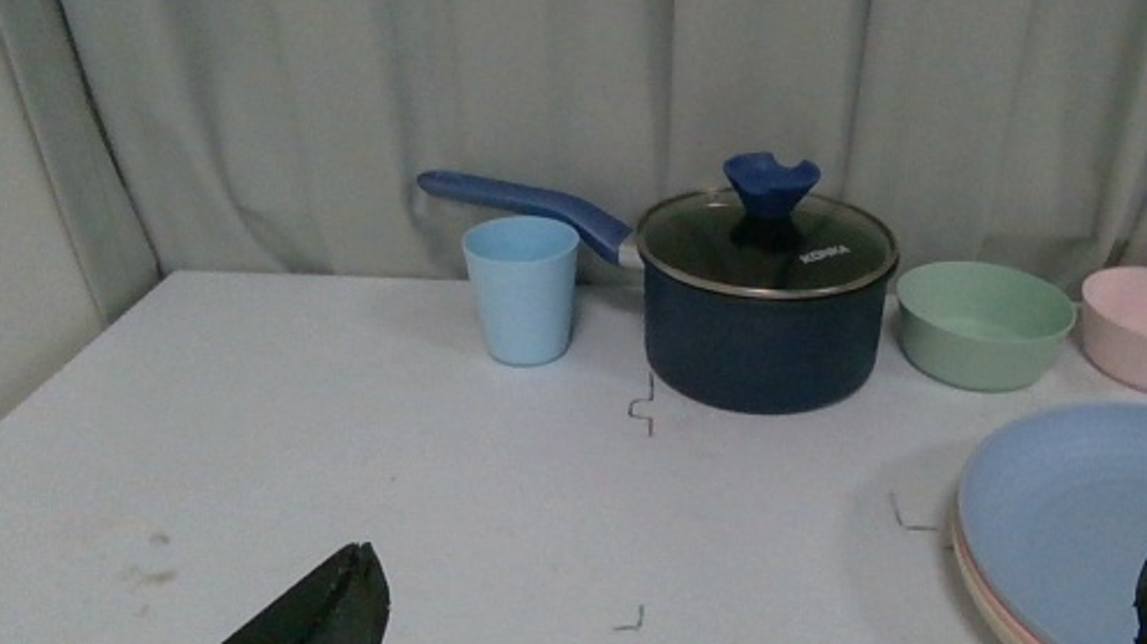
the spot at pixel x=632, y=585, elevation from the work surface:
0 centimeters
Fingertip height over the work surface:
26 centimeters
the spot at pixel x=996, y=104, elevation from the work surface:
16 centimeters
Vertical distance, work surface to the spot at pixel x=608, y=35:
20 centimeters
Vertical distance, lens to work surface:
33 centimeters
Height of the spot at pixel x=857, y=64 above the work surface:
19 centimeters
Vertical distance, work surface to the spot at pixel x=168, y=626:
0 centimeters
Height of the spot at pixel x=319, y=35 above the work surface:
20 centimeters
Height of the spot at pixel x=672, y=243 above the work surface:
9 centimeters
